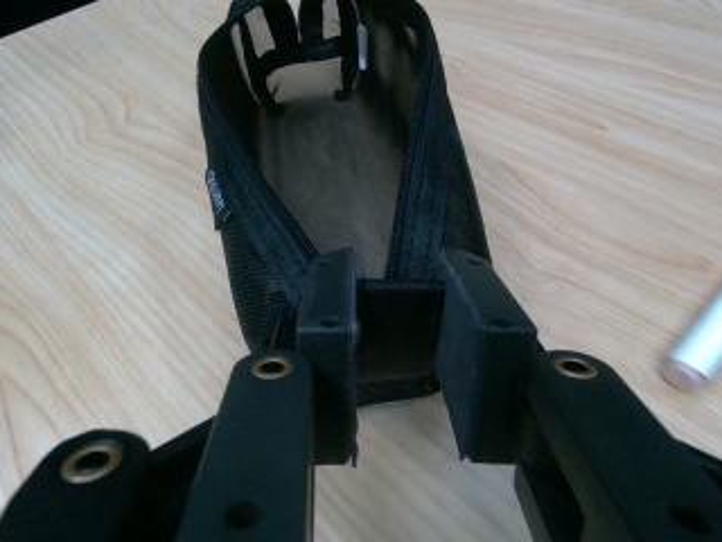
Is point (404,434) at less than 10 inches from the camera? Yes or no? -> yes
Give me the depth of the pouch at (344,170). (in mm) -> 244 millimeters
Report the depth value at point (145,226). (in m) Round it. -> 0.23 meters
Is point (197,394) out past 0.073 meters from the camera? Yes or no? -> yes
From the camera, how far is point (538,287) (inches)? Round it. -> 8 inches
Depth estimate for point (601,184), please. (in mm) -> 231 millimeters
